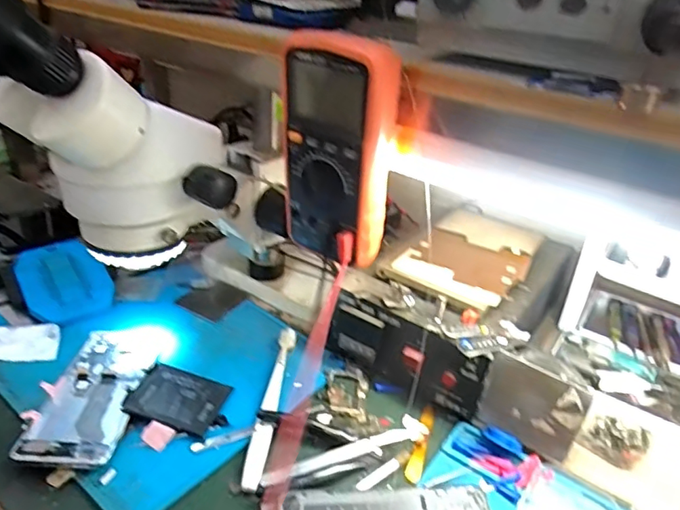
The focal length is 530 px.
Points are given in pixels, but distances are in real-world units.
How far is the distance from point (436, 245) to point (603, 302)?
0.26 meters

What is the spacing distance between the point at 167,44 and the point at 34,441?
22.60 inches

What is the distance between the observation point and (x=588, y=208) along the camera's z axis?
0.62 m

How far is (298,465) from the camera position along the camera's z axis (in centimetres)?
42.4

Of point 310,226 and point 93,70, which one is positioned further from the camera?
point 310,226

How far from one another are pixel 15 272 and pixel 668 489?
670mm

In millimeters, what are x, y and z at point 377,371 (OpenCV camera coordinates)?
(37, 115, 528)

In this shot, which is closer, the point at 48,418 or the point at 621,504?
the point at 621,504

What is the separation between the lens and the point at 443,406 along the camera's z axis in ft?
1.59

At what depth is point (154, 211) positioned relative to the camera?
0.43 m

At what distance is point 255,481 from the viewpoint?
1.355 feet

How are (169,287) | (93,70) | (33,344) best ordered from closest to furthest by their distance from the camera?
(93,70) → (33,344) → (169,287)

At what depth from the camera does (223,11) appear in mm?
528

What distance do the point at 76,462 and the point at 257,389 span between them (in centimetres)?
15.4

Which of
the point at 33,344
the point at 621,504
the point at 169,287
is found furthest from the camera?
the point at 169,287

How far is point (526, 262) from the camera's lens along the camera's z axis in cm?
54.2

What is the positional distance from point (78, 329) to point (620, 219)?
594 mm

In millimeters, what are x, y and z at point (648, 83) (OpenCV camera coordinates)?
(181, -100, 312)

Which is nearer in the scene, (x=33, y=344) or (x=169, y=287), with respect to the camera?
(x=33, y=344)

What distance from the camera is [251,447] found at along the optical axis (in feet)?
1.43

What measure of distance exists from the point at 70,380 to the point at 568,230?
550 millimetres

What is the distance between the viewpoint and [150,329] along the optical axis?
21.97 inches

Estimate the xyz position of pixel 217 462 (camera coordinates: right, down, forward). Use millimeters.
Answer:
(-98, 167, 427)
